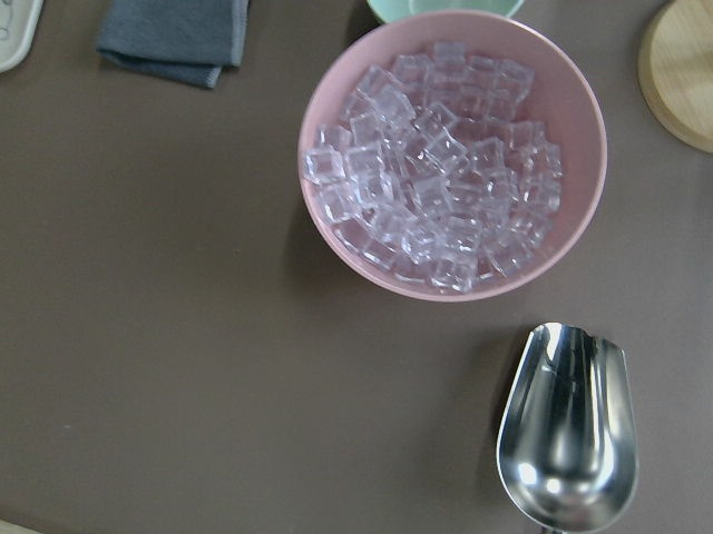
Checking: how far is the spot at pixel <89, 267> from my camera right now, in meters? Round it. The depth is 0.45 meters.
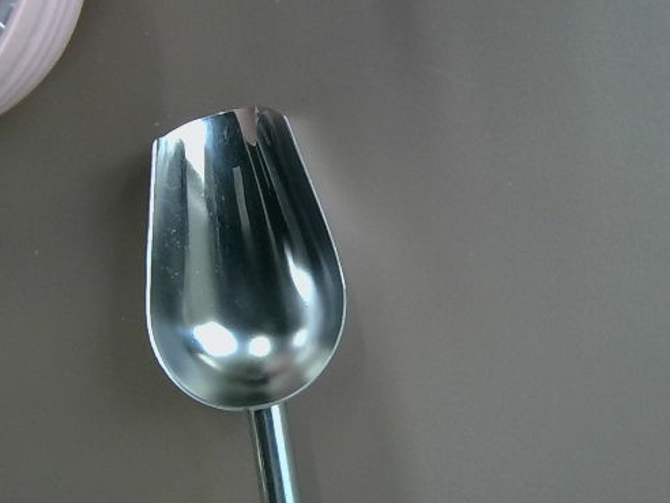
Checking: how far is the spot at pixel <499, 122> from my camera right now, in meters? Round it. The depth is 0.31 meters.
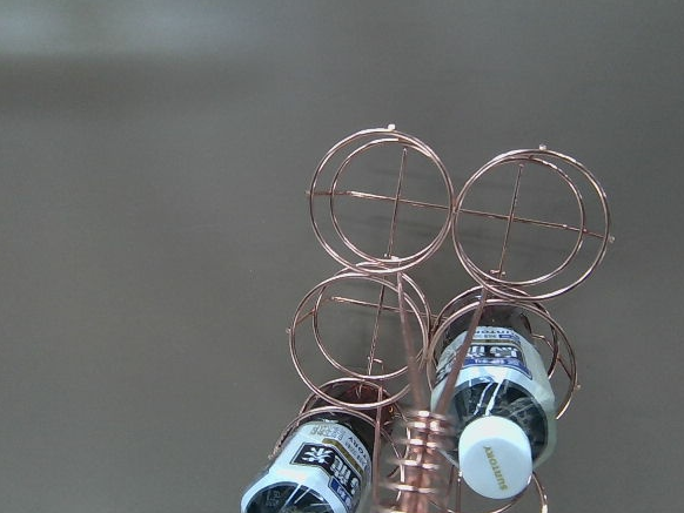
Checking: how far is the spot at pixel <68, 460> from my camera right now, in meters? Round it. The depth is 0.48 meters.
